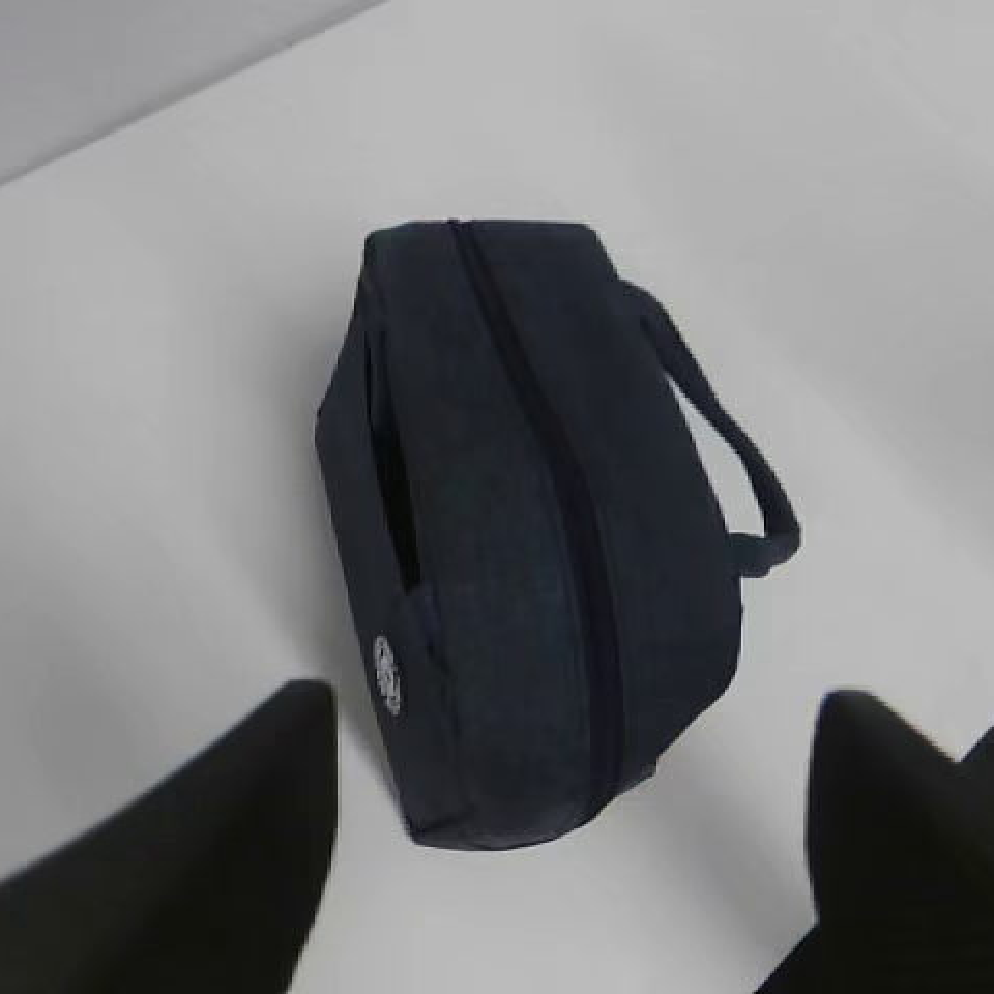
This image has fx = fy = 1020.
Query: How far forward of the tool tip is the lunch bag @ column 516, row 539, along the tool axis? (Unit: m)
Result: The forward offset of the lunch bag @ column 516, row 539 from the gripper's fingertips along the approach axis is 0.184 m.
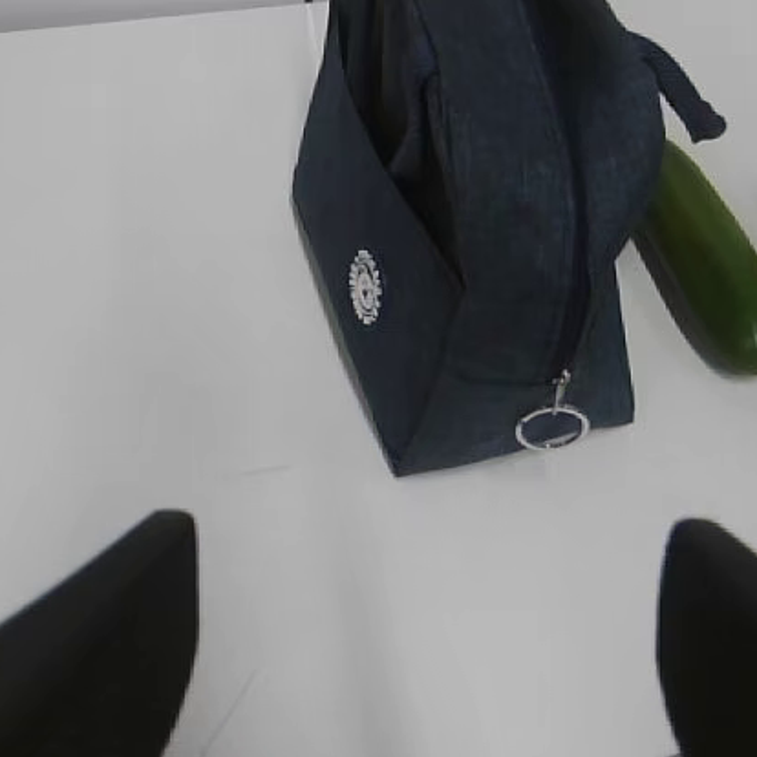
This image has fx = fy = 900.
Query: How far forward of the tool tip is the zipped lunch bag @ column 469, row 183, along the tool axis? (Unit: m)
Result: The forward offset of the zipped lunch bag @ column 469, row 183 from the gripper's fingertips along the approach axis is 0.191 m.
